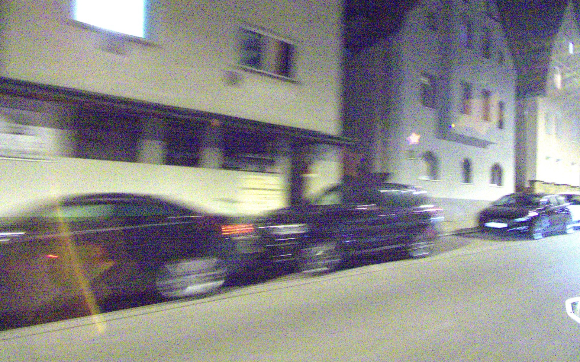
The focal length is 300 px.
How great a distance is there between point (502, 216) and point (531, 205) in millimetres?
1234

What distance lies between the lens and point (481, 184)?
50.4 feet

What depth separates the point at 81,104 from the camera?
21.6 ft

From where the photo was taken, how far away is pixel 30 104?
20.6 ft

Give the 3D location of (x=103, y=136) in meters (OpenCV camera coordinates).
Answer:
(-7.61, -1.80, 11.99)

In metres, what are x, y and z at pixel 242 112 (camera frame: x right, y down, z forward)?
(-1.48, -2.01, 8.87)

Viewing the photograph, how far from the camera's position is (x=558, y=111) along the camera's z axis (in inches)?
814

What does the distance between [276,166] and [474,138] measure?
424 inches

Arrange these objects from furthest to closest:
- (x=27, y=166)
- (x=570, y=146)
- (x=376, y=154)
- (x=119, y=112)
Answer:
(x=570, y=146) > (x=376, y=154) > (x=119, y=112) > (x=27, y=166)

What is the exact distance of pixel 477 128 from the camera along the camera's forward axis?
47.6 ft

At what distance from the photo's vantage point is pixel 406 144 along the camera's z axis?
12400 mm

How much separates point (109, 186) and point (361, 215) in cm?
578

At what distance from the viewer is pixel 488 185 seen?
15.7 metres

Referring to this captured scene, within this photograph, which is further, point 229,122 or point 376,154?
point 376,154

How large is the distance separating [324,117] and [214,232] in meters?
7.08

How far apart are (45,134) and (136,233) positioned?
4.50 m

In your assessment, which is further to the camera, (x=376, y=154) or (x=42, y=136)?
(x=376, y=154)

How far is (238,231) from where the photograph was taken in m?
4.77

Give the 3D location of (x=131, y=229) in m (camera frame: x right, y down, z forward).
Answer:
(-2.08, 0.58, 3.84)

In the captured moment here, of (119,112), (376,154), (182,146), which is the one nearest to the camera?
(119,112)

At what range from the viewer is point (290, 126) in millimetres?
9618

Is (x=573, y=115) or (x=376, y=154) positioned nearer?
(x=376, y=154)

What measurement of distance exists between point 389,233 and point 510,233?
7.03 meters
